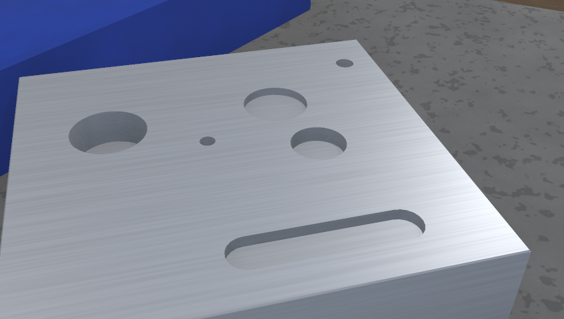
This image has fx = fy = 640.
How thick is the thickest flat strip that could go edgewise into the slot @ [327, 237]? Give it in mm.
15

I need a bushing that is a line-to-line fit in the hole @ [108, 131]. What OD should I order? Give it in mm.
31

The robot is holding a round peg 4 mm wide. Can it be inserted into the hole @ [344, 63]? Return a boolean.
true

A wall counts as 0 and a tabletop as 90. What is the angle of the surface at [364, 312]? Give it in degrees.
0

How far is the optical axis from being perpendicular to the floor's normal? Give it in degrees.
36

